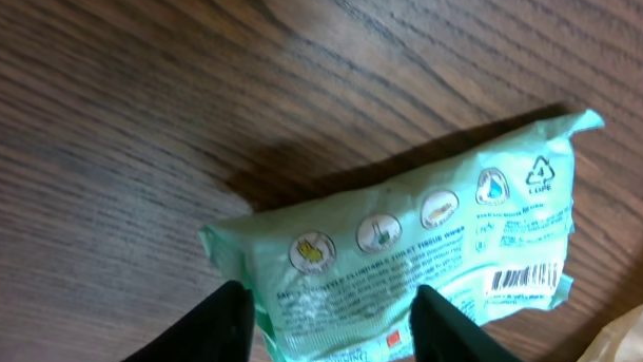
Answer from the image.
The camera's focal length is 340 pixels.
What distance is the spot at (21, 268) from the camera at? ~4.5 in.
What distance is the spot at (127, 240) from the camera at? ~4.5 in.
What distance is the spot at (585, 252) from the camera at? ~5.8 in.
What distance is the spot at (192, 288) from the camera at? ~5.0 in.
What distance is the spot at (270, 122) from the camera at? ~4.1 in.
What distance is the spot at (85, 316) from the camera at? ~5.0 in.
